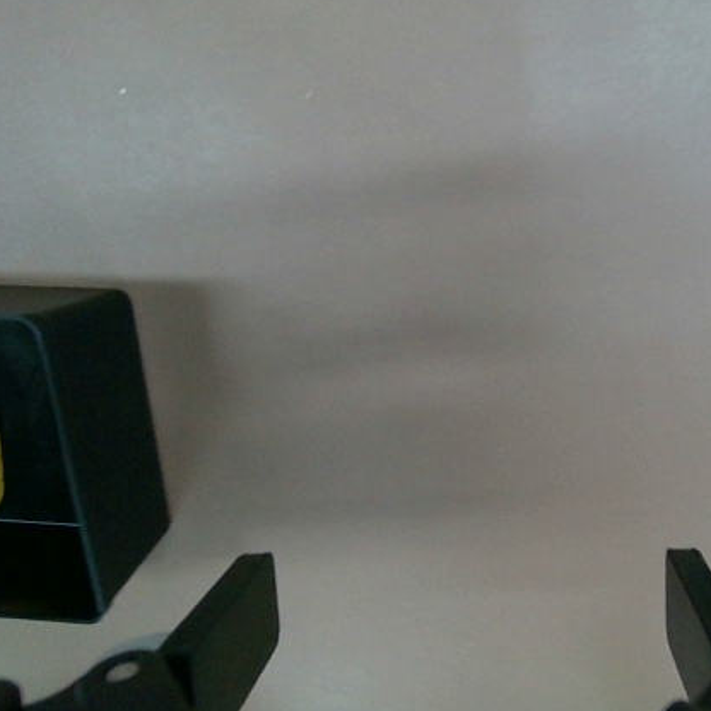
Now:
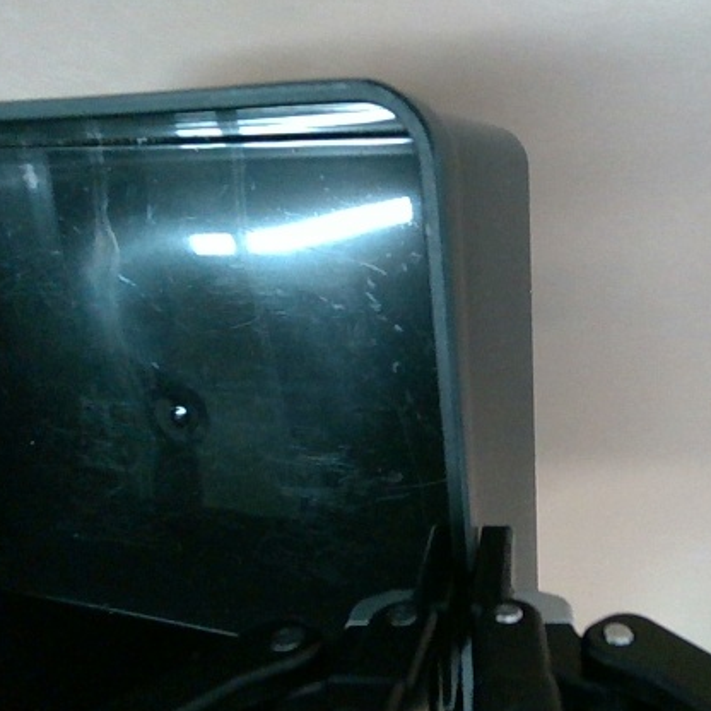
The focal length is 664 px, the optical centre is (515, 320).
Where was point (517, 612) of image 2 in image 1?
on the gripper
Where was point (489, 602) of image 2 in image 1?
on the gripper
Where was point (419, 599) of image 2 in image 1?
on the gripper
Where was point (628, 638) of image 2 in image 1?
on the gripper
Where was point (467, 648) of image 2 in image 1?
on the gripper
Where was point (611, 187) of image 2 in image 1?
out of view
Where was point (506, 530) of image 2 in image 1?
on the gripper
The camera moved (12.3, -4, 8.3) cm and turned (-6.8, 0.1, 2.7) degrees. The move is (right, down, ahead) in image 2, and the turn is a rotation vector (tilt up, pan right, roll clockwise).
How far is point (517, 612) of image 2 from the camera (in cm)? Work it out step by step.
Match in image 1: it moves with the camera, so can't triangulate
Depth by eye ≈ 11.7 cm
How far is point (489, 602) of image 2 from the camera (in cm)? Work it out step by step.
Match in image 1: it moves with the camera, so can't triangulate
Depth by eye ≈ 12.4 cm
